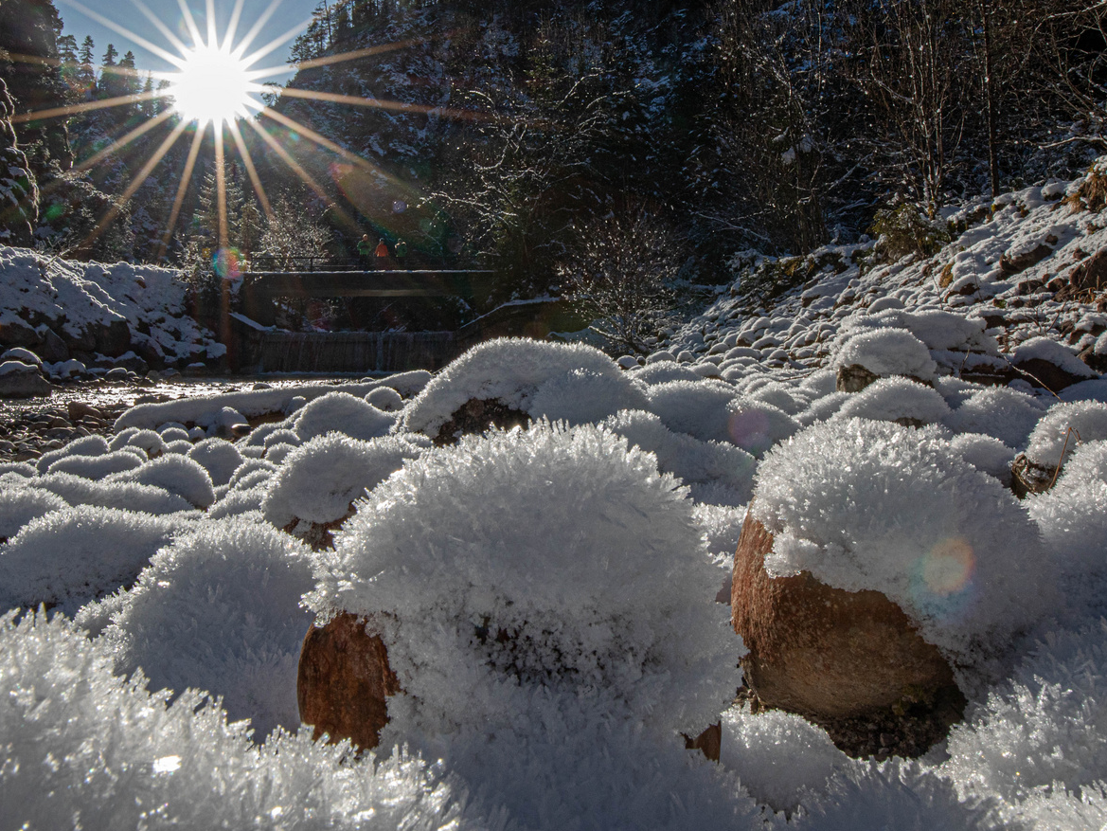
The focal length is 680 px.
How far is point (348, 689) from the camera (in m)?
1.20
